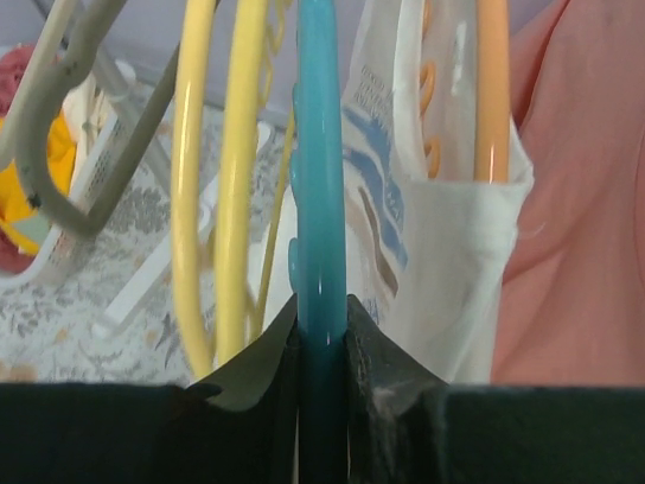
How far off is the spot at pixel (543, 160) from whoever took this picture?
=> In this image, the depth of the spot at pixel (543, 160) is roughly 0.372 metres.
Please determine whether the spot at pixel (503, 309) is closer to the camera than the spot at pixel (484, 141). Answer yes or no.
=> no
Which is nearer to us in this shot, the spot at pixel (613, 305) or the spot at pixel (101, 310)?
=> Comparing the spot at pixel (613, 305) with the spot at pixel (101, 310), the nearer to the camera is the spot at pixel (613, 305).
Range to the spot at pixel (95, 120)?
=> In this image, the depth of the spot at pixel (95, 120) is roughly 0.610 metres.
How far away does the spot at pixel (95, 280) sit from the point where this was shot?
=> Measured from the camera, the spot at pixel (95, 280) is 0.625 metres away.
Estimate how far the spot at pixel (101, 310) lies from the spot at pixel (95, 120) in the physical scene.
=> The distance of the spot at pixel (95, 120) from the spot at pixel (101, 310) is about 0.250 metres.
